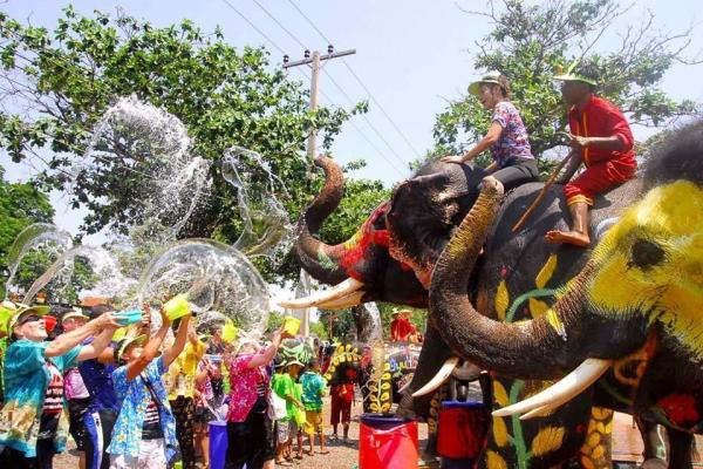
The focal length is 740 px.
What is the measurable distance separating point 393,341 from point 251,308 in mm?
5954

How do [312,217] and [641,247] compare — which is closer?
[641,247]

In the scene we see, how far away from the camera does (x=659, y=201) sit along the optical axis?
312 centimetres

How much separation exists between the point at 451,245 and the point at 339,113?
12.5 metres

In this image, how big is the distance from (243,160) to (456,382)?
212 inches

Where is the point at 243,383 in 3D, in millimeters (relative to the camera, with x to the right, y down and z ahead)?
(-1037, 1429, 7098)

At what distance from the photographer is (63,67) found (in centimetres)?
1291

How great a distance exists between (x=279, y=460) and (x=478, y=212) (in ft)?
25.8

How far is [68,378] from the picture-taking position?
696 centimetres

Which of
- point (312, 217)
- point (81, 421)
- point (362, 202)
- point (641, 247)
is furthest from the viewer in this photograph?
point (362, 202)

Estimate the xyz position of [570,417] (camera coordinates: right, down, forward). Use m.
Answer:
(1.13, 0.95, 3.83)

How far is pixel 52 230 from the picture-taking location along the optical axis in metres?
12.8

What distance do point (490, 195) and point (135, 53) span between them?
1106 centimetres

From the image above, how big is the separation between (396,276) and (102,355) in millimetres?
2566

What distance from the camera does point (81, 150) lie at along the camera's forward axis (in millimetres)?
12539

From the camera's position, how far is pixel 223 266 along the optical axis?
8375 mm

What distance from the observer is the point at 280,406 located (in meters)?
9.53

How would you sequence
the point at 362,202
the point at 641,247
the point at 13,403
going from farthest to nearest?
the point at 362,202 → the point at 13,403 → the point at 641,247

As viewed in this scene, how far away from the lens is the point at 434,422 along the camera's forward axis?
25.9 ft

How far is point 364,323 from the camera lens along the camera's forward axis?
941 inches

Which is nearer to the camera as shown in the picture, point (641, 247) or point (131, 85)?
point (641, 247)

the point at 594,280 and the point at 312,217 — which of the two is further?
the point at 312,217

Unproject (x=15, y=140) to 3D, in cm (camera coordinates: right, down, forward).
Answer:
(-550, -155, 1216)
